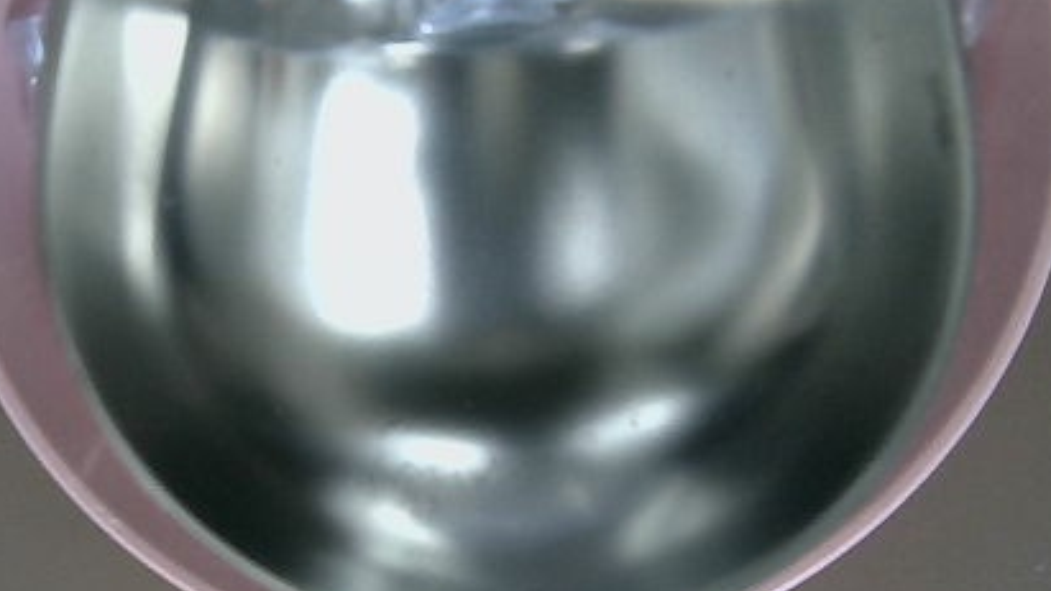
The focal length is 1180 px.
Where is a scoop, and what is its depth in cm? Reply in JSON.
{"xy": [510, 333], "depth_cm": 13.3}
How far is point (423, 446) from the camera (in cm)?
12.9
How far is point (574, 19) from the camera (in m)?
0.14
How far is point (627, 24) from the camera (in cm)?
13.7
